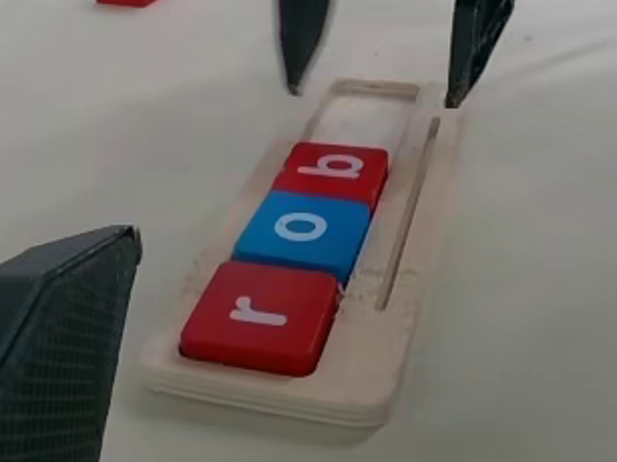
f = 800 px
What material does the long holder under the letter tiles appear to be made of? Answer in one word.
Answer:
Wood
Camera-to-surface at (308, 117) range in inches?
Answer:
11.1 inches
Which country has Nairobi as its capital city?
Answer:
Kenya
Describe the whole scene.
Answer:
A pale holder with a row of coloured letter tiles lies on a light surface, with an empty space left at its far end. Dark gripper parts show at the edges of the view, and part of a red object is visible near the top left.
Quick one: depth of the surface at (473, 29) in inches?
Answer:
9.6 inches
Please tell me the depth of the wooden tray near (402, 246) as seen from the camera. Report lengths in inches.
Answer:
8.2 inches
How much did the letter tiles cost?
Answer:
The photo can't show what the tiles cost, so I can't tell.
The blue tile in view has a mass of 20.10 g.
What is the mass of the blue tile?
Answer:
20.10 g
If I'm looking through this camera, how far away is the surface at (340, 83) in inches?
Answer:
11.3 inches
